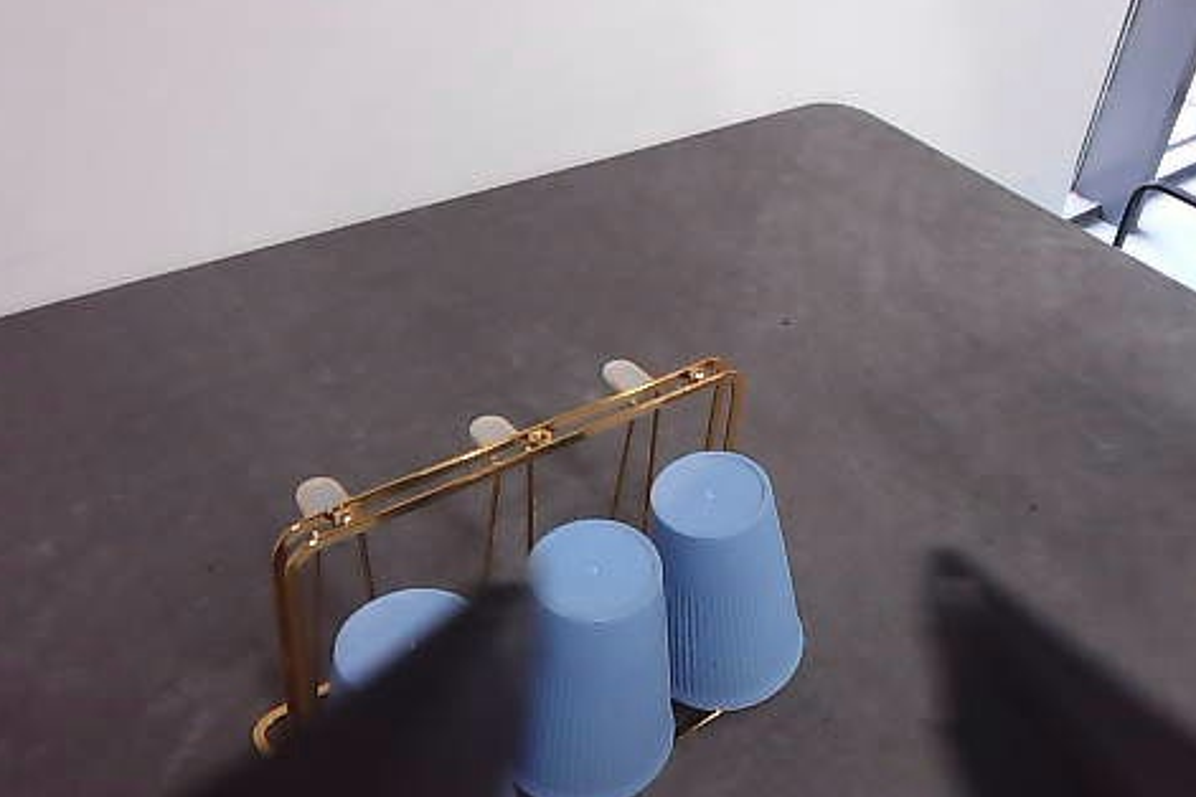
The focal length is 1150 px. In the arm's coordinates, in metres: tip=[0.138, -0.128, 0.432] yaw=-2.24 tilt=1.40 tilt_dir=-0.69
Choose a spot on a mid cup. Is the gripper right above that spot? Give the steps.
Mid cup: pixel (592, 663)
Where the gripper would land: below the image
Offset right in the image ≈ -0.031 m
Offset up in the image ≈ 0.239 m
Image right, in the arm's axes = (cos(yaw), sin(yaw)) = (cos(-2.24), sin(-2.24)) = (-0.620, -0.784)
Image up, in the arm's axes = (-sin(yaw), cos(yaw)) = (0.784, -0.620)
Move = offset right × image right + offset up × image up = -0.031 × (-0.620, -0.784) + 0.239 × (0.784, -0.620) = (0.207, -0.124) m
Goal = tip + move = (0.138, -0.128) + (0.207, -0.124) = (0.345, -0.252) m
Length of the move = √(0.207² + (-0.124)²) = 0.241 m
Lined up (within 0.02 m)? 0.241 ≥ 0.02, so no
